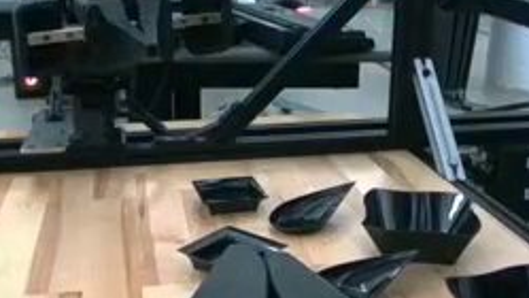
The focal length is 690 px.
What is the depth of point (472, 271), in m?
0.530
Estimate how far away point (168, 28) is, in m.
0.587
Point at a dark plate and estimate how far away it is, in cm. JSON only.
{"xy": [425, 224], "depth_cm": 57.8}
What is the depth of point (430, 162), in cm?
77.4
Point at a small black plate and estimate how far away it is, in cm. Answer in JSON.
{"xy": [232, 194], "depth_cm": 66.5}
